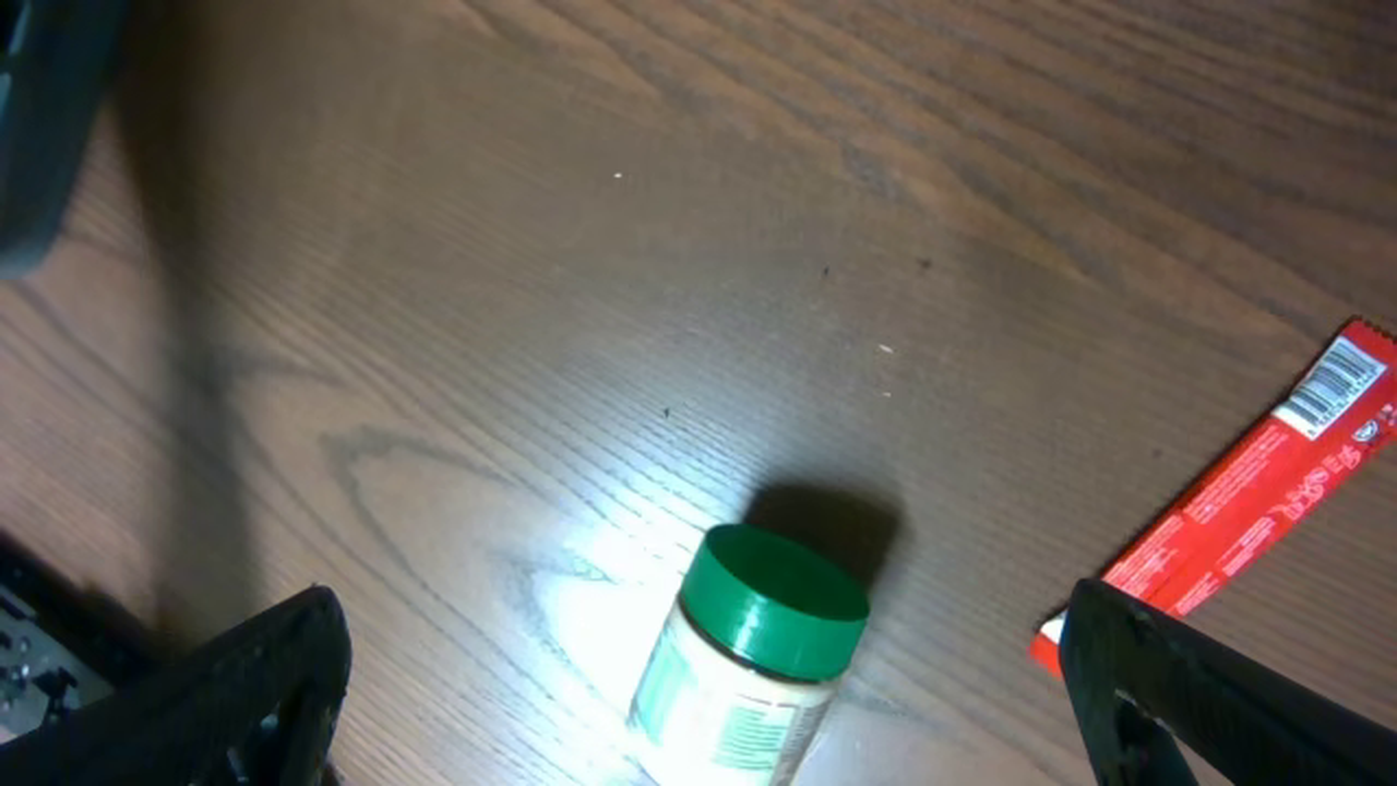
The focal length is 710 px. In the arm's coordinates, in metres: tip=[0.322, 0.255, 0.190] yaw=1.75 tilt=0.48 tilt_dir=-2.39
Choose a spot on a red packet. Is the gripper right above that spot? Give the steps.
Red packet: pixel (1332, 424)
Where the gripper would land: (830, 464)
Error right in the image ≈ 0.163 m
Error up in the image ≈ 0.021 m
Image right, in the arm's axes = (cos(yaw), sin(yaw)) = (cos(1.75), sin(1.75)) = (-0.178, 0.984)
Image up, in the arm's axes = (-sin(yaw), cos(yaw)) = (-0.984, -0.178)
Move = error right * image right + error up * image up = 0.163 * (-0.178, 0.984) + 0.021 * (-0.984, -0.178) = (-0.050, 0.157) m
New position = tip + move = (0.322, 0.255) + (-0.050, 0.157) = (0.272, 0.412) m
Distance to move = sqrt((-0.050)^2 + 0.157^2) = 0.165 m
Lined up (within 0.02 m)? 0.165 >= 0.02, so no
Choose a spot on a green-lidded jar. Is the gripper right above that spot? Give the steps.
Green-lidded jar: pixel (769, 618)
Where the gripper would land: (830, 464)
Error right in the image ≈ -0.013 m
Error up in the image ≈ -0.043 m
Image right, in the arm's axes = (cos(yaw), sin(yaw)) = (cos(1.75), sin(1.75)) = (-0.178, 0.984)
Image up, in the arm's axes = (-sin(yaw), cos(yaw)) = (-0.984, -0.178)
Move = error right * image right + error up * image up = -0.013 * (-0.178, 0.984) + (-0.043) * (-0.984, -0.178) = (0.045, -0.005) m
New position = tip + move = (0.322, 0.255) + (0.045, -0.005) = (0.367, 0.250) m
Distance to move = sqrt(0.045^2 + (-0.005)^2) = 0.045 m
Lined up (within 0.02 m)? 0.045 >= 0.02, so no
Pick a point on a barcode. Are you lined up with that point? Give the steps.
Barcode: pixel (1345, 370)
Where the gripper would land: (830, 464)
Error right in the image ≈ 0.168 m
Error up in the image ≈ 0.039 m
Image right, in the arm's axes = (cos(yaw), sin(yaw)) = (cos(1.75), sin(1.75)) = (-0.178, 0.984)
Image up, in the arm's axes = (-sin(yaw), cos(yaw)) = (-0.984, -0.178)
Move = error right * image right + error up * image up = 0.168 * (-0.178, 0.984) + 0.039 * (-0.984, -0.178) = (-0.068, 0.158) m
New position = tip + move = (0.322, 0.255) + (-0.068, 0.158) = (0.254, 0.413) m
Distance to move = sqrt((-0.068)^2 + 0.158^2) = 0.172 m
Lined up (within 0.02 m)? 0.172 >= 0.02, so no
